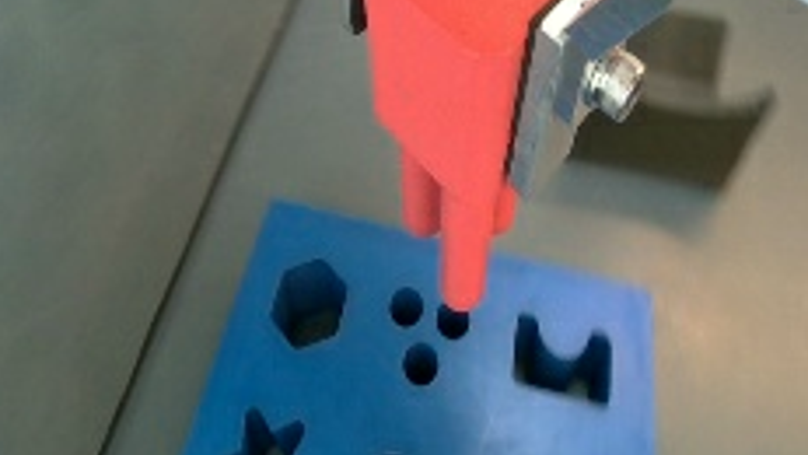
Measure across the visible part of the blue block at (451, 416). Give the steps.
Real size: about 23.1 cm
Opposite edges: (197, 416), (652, 416)
Apparent size = 652 - 197 = 455 px
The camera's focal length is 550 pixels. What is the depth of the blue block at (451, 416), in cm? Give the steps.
Depth = focal length * real size / apparent size = 550 * 23.1 / 455 = 27.9 cm
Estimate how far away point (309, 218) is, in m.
0.332
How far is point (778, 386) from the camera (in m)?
0.331
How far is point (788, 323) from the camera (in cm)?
35.0
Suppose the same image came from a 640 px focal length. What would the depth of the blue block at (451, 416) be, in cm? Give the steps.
Depth = focal length * real size / apparent size = 640 * 23.1 / 455 = 32.5 cm
